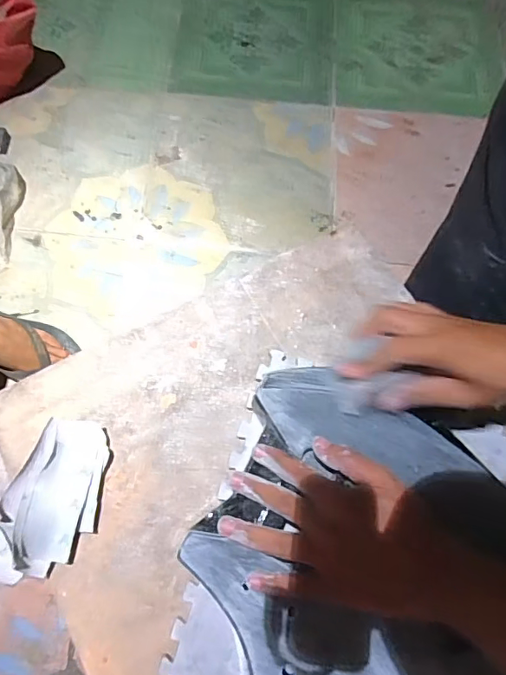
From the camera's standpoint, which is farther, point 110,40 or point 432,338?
point 110,40

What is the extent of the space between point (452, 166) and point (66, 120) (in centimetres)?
87.9

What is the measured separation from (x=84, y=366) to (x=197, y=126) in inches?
31.47

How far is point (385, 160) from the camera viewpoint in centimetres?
111.5

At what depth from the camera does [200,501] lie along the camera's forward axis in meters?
0.47

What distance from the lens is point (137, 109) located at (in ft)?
3.66

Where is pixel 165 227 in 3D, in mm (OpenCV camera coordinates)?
(-189, -233, 1018)

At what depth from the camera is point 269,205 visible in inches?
41.20

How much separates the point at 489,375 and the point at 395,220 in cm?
73.1

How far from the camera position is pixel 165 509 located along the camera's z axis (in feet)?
1.51

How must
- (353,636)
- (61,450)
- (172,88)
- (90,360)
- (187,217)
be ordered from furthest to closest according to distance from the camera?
1. (172,88)
2. (187,217)
3. (90,360)
4. (61,450)
5. (353,636)

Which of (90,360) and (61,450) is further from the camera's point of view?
(90,360)

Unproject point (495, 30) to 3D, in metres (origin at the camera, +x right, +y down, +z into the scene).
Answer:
(0.578, -0.749, 1.260)

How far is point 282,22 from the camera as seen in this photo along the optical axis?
1.24m

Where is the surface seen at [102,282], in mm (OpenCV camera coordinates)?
(-306, -111, 962)

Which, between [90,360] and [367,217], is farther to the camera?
[367,217]

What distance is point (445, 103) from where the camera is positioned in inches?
46.88

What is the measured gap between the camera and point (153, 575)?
0.44 m

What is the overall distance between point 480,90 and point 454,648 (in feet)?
3.91

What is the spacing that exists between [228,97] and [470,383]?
3.181 ft

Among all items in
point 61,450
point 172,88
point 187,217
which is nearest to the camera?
point 61,450

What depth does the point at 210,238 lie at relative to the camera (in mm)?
1024

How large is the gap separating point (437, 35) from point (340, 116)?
35.3 cm
